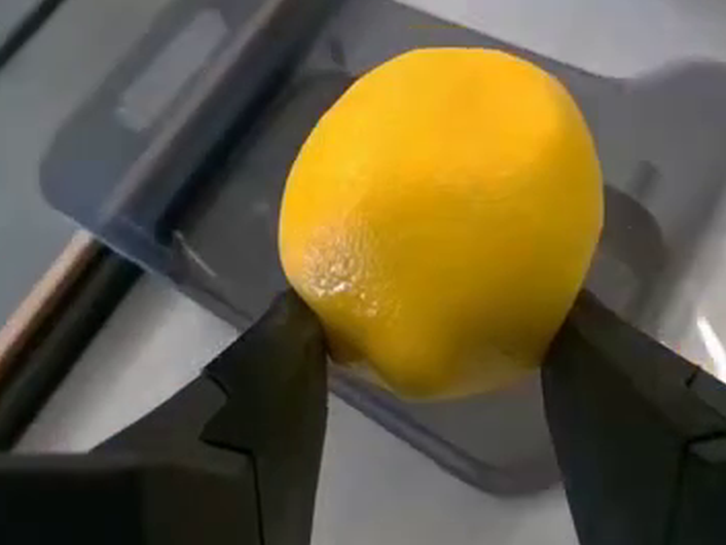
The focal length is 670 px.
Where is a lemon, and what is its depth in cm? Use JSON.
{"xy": [439, 233], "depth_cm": 8.5}
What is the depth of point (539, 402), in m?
0.23
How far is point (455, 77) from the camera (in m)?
0.10
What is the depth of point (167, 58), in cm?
26.2
